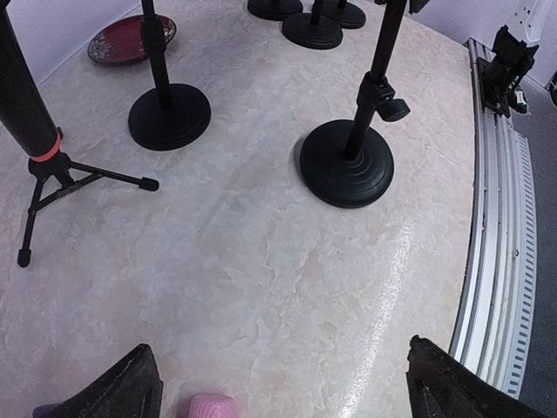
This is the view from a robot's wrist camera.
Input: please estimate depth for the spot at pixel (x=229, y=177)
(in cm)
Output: about 34.3 centimetres
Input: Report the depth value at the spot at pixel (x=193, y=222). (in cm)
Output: about 31.4 centimetres
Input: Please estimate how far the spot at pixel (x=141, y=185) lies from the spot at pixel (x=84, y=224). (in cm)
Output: about 8.1 centimetres
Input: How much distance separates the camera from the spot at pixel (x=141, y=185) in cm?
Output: about 31.1 centimetres
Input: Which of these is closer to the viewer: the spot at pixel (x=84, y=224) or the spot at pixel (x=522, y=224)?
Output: the spot at pixel (x=84, y=224)
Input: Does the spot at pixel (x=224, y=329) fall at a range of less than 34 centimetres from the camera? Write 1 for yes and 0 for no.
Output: 1
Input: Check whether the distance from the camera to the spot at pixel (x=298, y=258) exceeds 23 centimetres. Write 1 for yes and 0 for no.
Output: 1
